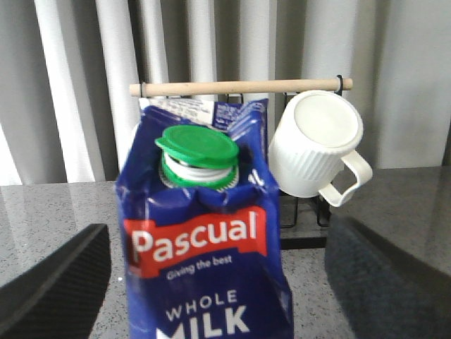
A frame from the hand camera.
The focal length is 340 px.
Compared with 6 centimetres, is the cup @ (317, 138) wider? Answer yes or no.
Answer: Yes
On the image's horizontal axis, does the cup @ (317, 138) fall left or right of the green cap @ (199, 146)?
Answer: right
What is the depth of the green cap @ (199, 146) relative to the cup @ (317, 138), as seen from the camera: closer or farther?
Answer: closer
